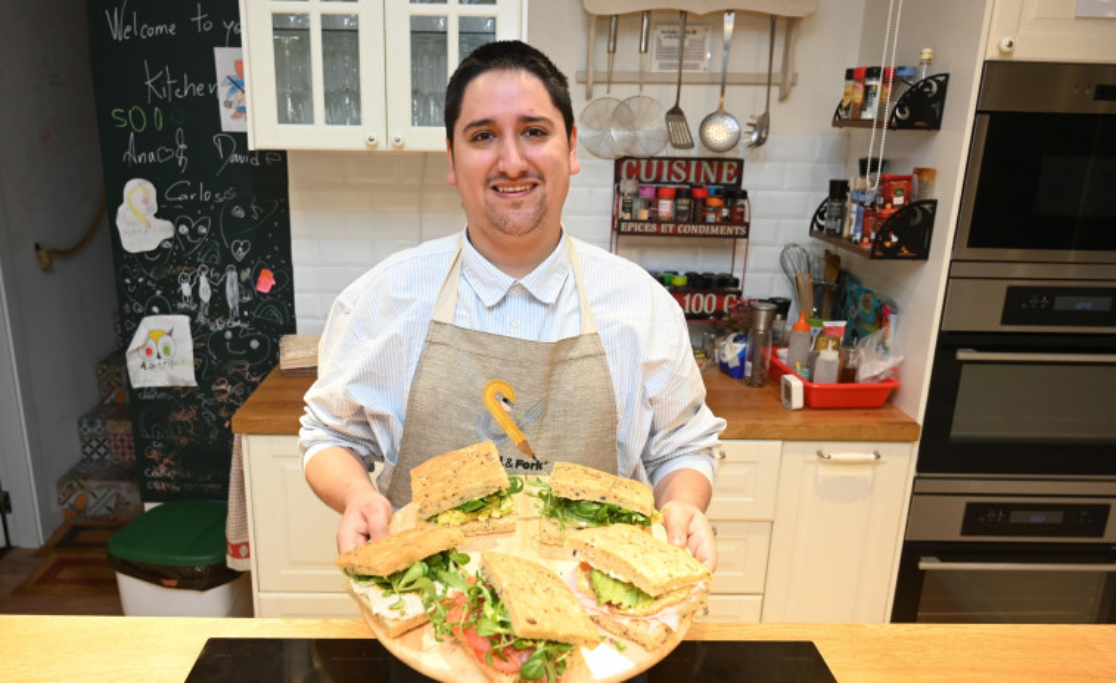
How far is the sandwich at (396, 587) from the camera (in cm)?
116.6
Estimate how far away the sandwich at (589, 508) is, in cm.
139.4
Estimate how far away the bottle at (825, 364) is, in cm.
256.8
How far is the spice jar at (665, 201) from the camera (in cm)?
286.3
